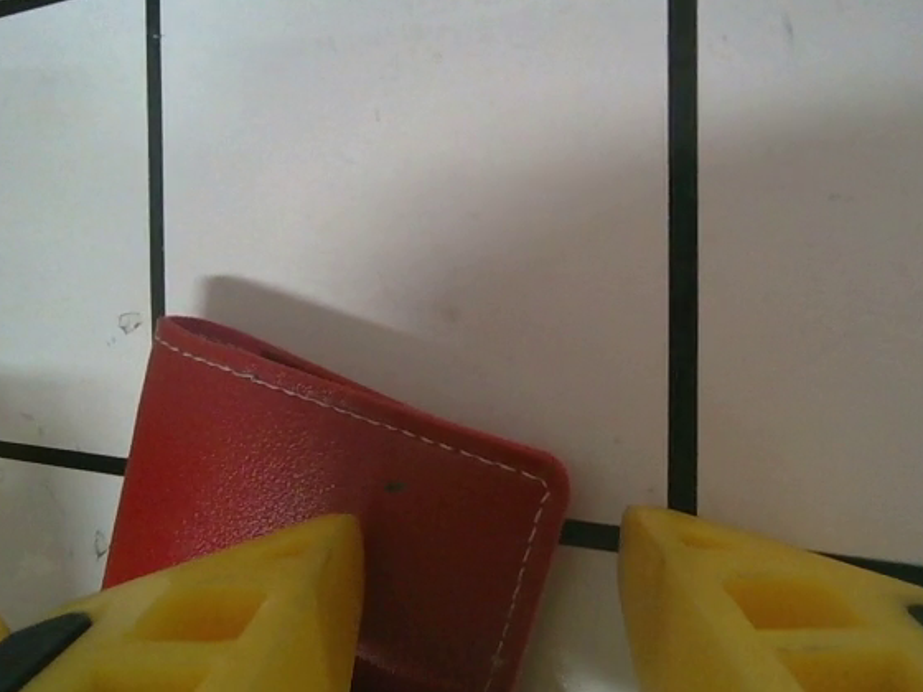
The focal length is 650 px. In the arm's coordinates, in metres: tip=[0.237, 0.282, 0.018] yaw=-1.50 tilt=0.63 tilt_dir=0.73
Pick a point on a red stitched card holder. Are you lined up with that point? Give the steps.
Red stitched card holder: at (254, 442)
Spot straight below the gripper: (490, 545)
Offset right in the image ~ -0.036 m
Offset up in the image ~ 0.014 m
Image right, in the arm's axes = (cos(yaw), sin(yaw)) = (cos(-1.50), sin(-1.50)) = (0.071, -0.997)
Image up, in the arm's axes = (-sin(yaw), cos(yaw)) = (0.997, 0.071)
Move = offset right * image right + offset up * image up = -0.036 * (0.071, -0.997) + 0.014 * (0.997, 0.071) = (0.011, 0.037) m
Goal = tip + move = (0.237, 0.282) + (0.011, 0.037) = (0.248, 0.319) m
Distance to move = sqrt(0.011**2 + 0.037**2) = 0.039 m
Lined up (within 0.02 m)? 0.039 >= 0.02, so no
